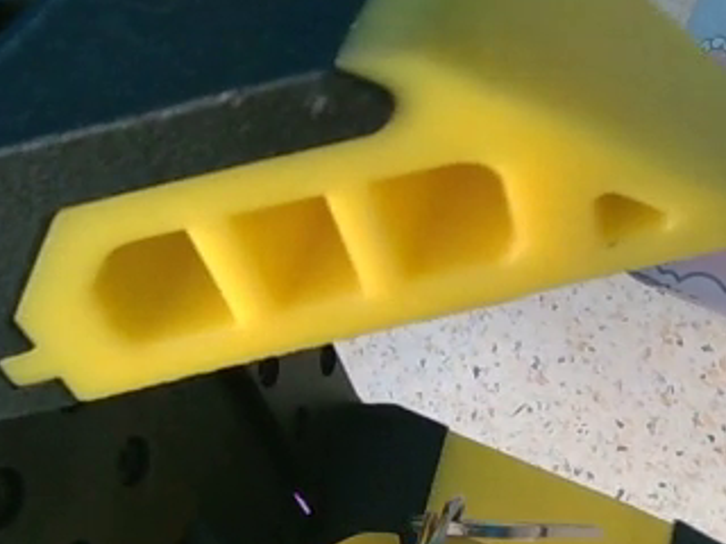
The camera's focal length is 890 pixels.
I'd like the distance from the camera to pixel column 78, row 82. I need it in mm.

Pixel column 78, row 82 has a depth from the camera of 64 mm.

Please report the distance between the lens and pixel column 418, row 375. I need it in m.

The distance from the camera to pixel column 418, row 375 is 0.350 m.

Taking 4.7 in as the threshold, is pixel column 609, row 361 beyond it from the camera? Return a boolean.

true

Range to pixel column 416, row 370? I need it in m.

The z-distance from the camera to pixel column 416, row 370 is 0.352 m.

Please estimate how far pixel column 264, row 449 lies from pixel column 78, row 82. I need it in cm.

Straight-line distance, pixel column 264, row 449 to pixel column 78, row 82: 9.7 cm.

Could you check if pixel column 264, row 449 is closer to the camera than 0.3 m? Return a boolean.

true

